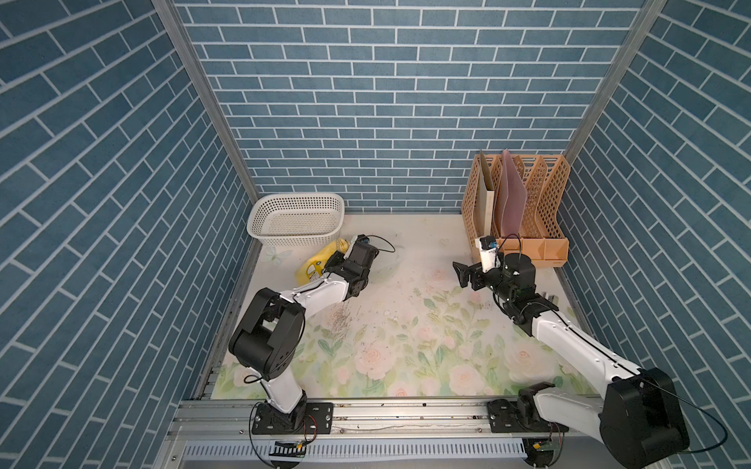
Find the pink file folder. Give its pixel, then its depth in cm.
(511, 193), 93.7 cm
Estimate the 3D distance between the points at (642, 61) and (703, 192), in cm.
40.1
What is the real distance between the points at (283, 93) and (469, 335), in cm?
94.3
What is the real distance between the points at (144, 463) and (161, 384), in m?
0.166
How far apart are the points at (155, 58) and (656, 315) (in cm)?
138.2
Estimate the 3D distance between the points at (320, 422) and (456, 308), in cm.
51.3
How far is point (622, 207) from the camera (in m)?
0.821
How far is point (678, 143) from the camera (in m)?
0.659
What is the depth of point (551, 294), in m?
0.982
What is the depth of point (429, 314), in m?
0.941
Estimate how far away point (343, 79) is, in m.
0.850
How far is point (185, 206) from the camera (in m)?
0.792
